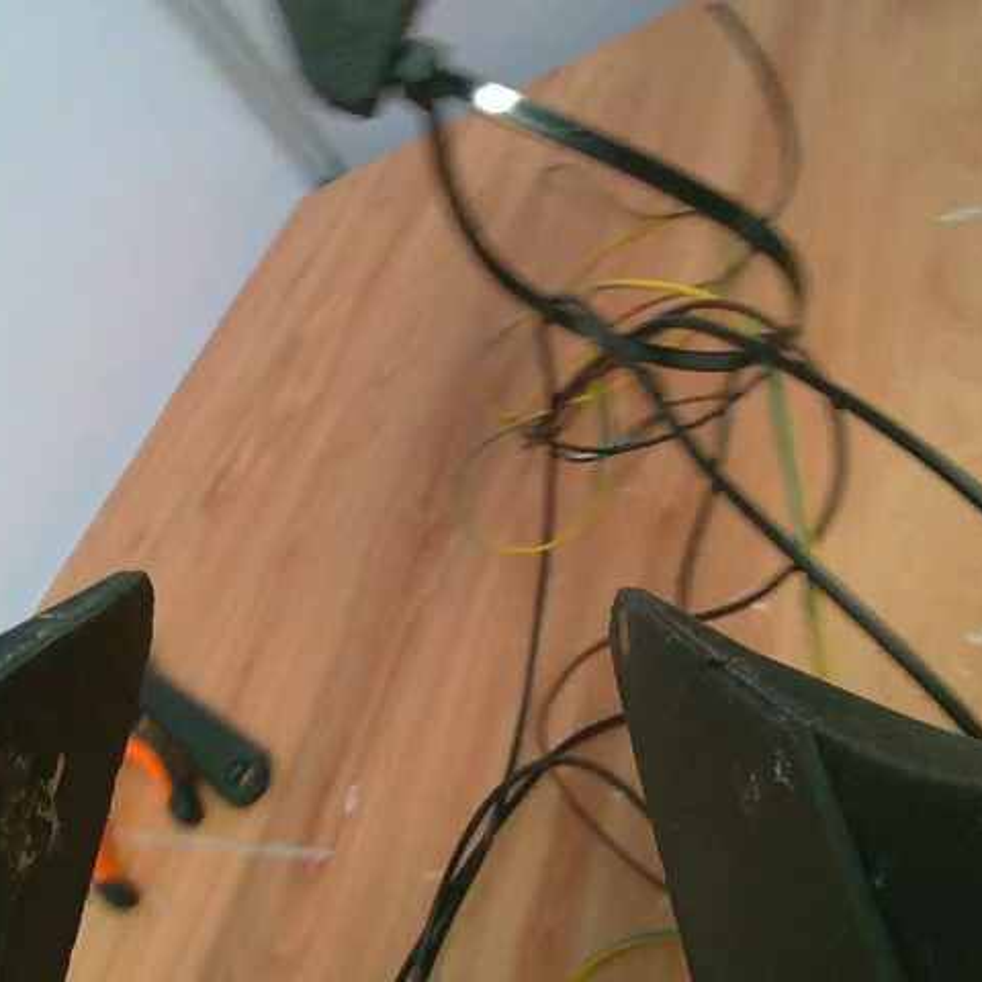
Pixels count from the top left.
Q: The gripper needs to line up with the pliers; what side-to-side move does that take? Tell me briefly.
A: My estimate is 87 millimetres to the left.
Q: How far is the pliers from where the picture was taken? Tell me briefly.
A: Looks like 341 millimetres.
